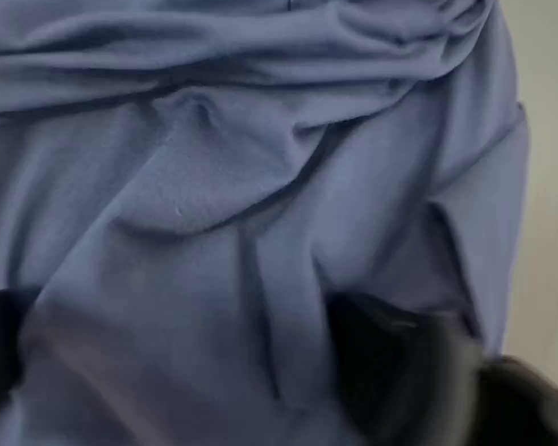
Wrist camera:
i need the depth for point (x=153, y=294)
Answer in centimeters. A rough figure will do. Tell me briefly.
Maybe 9 cm.
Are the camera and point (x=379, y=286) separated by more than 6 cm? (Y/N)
Y
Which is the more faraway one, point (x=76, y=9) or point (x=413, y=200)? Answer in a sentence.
That's point (x=413, y=200).
